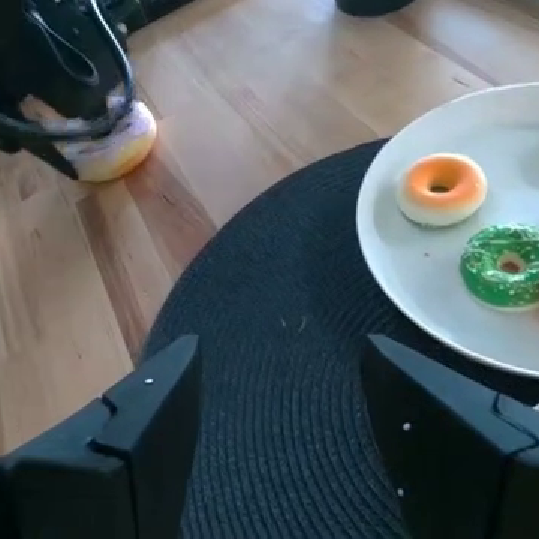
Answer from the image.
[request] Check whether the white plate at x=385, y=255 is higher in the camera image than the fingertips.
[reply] yes
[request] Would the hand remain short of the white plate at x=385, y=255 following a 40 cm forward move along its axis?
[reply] no
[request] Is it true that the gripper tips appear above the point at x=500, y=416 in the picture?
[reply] yes
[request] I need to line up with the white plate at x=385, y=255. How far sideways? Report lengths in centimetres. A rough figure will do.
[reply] 7 cm to the right
